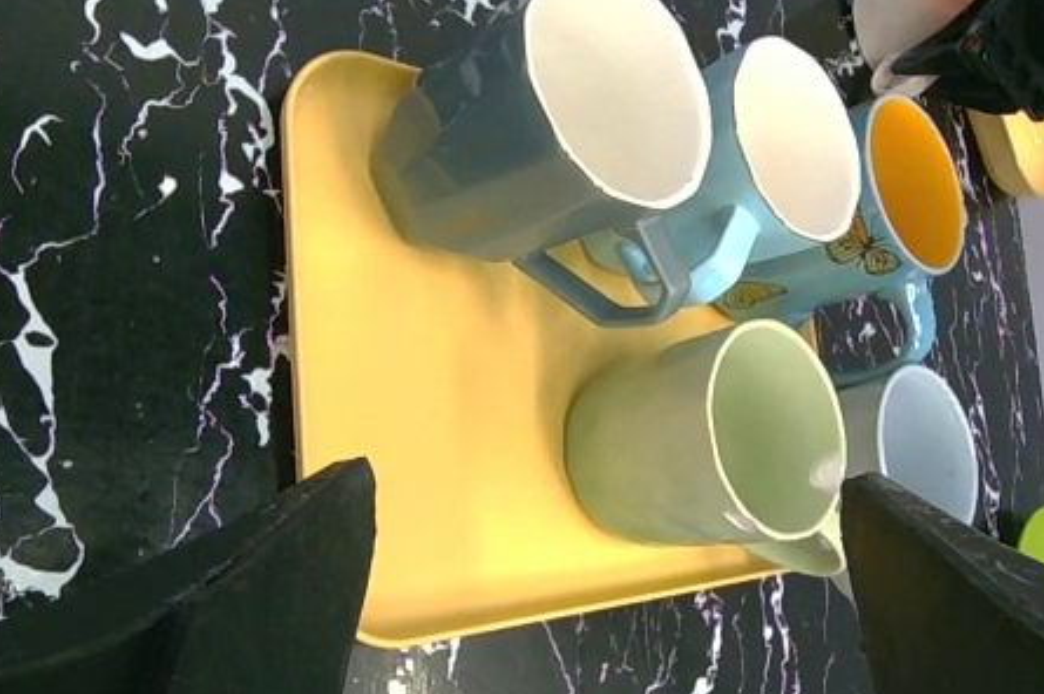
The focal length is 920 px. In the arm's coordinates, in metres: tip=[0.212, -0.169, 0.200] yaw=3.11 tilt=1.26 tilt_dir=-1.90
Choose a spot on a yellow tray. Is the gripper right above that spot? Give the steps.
Yellow tray: at (442, 366)
Where the gripper would land: (196, 555)
Gap right in the picture ≈ 0.082 m
Gap up in the picture ≈ 0.078 m
Picture right, in the arm's axes = (cos(yaw), sin(yaw)) = (cos(3.11), sin(3.11)) = (-1.000, 0.032)
Picture up, in the arm's axes = (-sin(yaw), cos(yaw)) = (-0.032, -1.000)
Move = gap right · picture right + gap up · picture up = 0.082 · (-1.000, 0.032) + 0.078 · (-0.032, -1.000) = (-0.084, -0.075) m
Target = tip + move = (0.212, -0.169) + (-0.084, -0.075) = (0.128, -0.244) m
Length of the move = √((-0.084)² + (-0.075)²) = 0.113 m
Lined up (within 0.02 m)? 0.113 ≥ 0.02, so no
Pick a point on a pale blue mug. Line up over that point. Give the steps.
Pale blue mug: at (890, 263)
Where the gripper would land: (196, 555)
Gap right in the picture ≈ 0.243 m
Gap up in the picture ≈ 0.138 m
Picture right, in the arm's axes = (cos(yaw), sin(yaw)) = (cos(3.11), sin(3.11)) = (-1.000, 0.032)
Picture up, in the arm's axes = (-sin(yaw), cos(yaw)) = (-0.032, -1.000)
Move = gap right · picture right + gap up · picture up = 0.243 · (-1.000, 0.032) + 0.138 · (-0.032, -1.000) = (-0.247, -0.130) m
Target = tip + move = (0.212, -0.169) + (-0.247, -0.130) = (-0.035, -0.299) m
Length of the move = √((-0.247)² + (-0.130)²) = 0.279 m
Lined up to begin with (within 0.02 m)? 0.279 ≥ 0.02, so no
